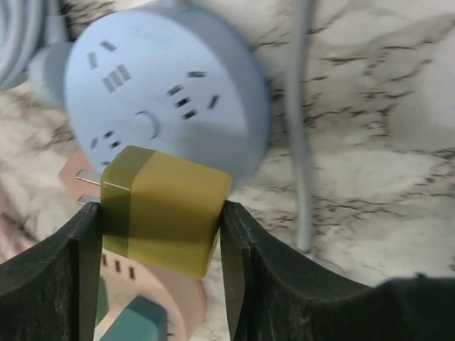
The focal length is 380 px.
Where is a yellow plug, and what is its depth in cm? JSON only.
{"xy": [165, 192], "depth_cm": 13.4}
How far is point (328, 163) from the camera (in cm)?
17.9
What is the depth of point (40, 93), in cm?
20.9
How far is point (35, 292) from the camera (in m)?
0.070
